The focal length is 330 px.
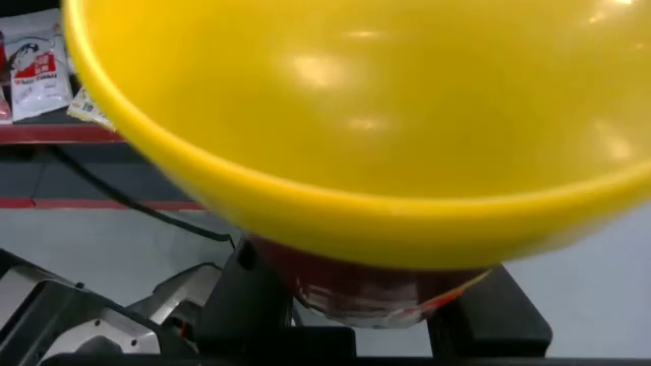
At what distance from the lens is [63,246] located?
1.161 metres

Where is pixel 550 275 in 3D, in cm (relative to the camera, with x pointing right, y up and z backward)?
(70.5, -27.9, -102.3)

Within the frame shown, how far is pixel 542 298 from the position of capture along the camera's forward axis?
1009 millimetres

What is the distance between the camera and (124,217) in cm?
115.5

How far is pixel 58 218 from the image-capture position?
1182 mm

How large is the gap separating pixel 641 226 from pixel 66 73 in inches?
63.49

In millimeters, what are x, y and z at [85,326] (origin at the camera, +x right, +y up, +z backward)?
(-304, -183, -430)

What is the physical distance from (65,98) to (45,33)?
0.487 feet

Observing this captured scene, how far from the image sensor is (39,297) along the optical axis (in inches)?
17.12

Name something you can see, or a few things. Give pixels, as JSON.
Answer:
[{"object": "yellow lid", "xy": [366, 133]}]

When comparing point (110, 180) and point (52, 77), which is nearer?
point (52, 77)

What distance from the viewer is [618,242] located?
1035 millimetres

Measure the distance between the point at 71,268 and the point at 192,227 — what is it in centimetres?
44.7

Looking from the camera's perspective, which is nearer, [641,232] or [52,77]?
[52,77]

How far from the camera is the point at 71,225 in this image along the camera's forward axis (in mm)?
1173

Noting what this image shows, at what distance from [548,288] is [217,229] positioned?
1.060m

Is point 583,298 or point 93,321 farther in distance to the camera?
point 583,298

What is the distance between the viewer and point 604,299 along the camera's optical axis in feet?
3.254
